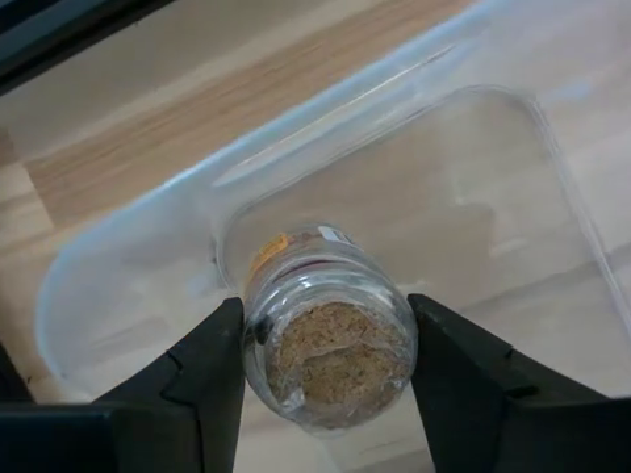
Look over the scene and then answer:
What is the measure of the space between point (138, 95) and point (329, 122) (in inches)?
2.62

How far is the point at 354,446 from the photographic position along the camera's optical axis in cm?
16.6

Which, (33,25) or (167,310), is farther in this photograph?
(167,310)

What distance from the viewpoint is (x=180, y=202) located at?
150mm

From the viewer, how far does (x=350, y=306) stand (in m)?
0.083

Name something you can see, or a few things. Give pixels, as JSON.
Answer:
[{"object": "clear plastic bin", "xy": [124, 281]}]

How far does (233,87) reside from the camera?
0.142 m

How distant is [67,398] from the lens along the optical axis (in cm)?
16.7

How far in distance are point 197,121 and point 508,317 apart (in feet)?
0.420

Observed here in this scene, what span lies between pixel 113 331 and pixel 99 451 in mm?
140

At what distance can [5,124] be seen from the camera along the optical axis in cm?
14.6

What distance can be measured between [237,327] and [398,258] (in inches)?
3.14

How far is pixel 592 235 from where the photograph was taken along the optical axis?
0.148 m

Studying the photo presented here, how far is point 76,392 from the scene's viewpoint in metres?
0.167

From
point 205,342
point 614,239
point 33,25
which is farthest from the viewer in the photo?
point 614,239

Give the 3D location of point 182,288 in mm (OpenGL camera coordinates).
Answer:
(-50, -19, -156)

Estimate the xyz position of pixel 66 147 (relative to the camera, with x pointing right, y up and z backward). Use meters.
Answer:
(-0.090, 0.032, -0.147)

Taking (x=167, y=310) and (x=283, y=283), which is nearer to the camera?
(x=283, y=283)
